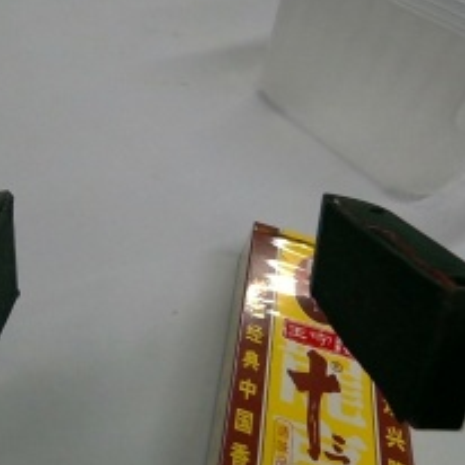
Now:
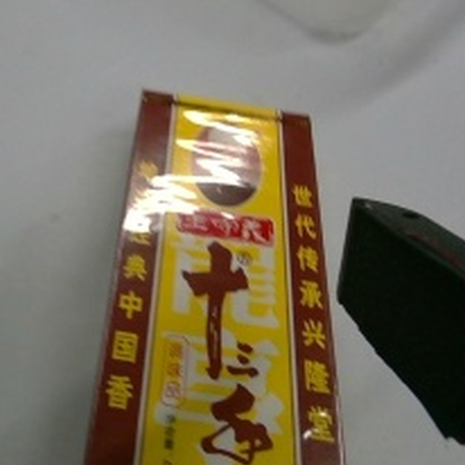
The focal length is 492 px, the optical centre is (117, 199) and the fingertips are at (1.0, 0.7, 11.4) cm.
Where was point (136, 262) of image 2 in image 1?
[251, 356]
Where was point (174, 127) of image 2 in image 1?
[280, 253]
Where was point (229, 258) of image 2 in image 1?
[324, 365]
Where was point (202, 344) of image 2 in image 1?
[304, 430]
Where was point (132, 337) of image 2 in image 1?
[249, 414]
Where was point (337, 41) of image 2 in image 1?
[408, 200]
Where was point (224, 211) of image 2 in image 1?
[319, 326]
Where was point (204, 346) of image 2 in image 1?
[306, 432]
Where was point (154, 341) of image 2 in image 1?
[266, 421]
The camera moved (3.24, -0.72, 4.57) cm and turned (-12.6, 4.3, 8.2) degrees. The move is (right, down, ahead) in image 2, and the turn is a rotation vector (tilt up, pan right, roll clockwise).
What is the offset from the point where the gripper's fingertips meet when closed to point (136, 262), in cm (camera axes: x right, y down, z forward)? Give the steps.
Match in image 1: (251, 356)
Lens distortion: small
Without the rotation = (251, 356) rotated by (12.6, -4.3, -8.2) degrees = (220, 225)
Disparity in x = 220 - 136 = 84 px
Pixels from centre = 220 - 117 = 103 px
Depth = (focal length × move right - pixels from centre × move ahead) / disparity = (492 × 3.24 - 103 × 4.57) / 84 = (1594.08 - 470.71) / 84 = 1123.37 / 84 = 13.4 cm
Right of the camera = (x - centre x) × depth / focal length = (136 - 117) × 13.4 / 492 = 0.5 cm
Down from the camera = (y - centre y) × depth / focal length = (262 - 199) × 13.4 / 492 = 1.7 cm
From the fingertips = (right, down, depth) - fingertips = (0.5, 1.7, 13.4) - (1.0, 0.7, 11.4) = (-0.5, 1.0, 2.0) cm
Between the fingers? no
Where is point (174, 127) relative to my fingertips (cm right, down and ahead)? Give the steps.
Match in image 1: (280, 253)
Lens distortion: small
Without the rotation = (280, 253) rotated by (12.6, -4.3, -8.2) degrees = (239, 124)
Disparity in x = 239 - 174 = 65 px
Pixels from centre = 239 - 117 = 122 px
Depth = (focal length × move right - pixels from centre × move ahead) / disparity = (492 × 3.24 - 122 × 4.57) / 65 = (1594.08 - 557.54) / 65 = 1036.54 / 65 = 15.9 cm
Right of the camera = (x - centre x) × depth / focal length = (174 - 117) × 15.9 / 492 = 1.8 cm
Down from the camera = (y - centre y) × depth / focal length = (127 - 199) × 15.9 / 492 = -2.3 cm
From the fingertips = (right, down, depth) - fingertips = (1.8, -2.3, 15.9) - (1.0, 0.7, 11.4) = (0.8, -3.0, 4.5) cm
Between the fingers? no
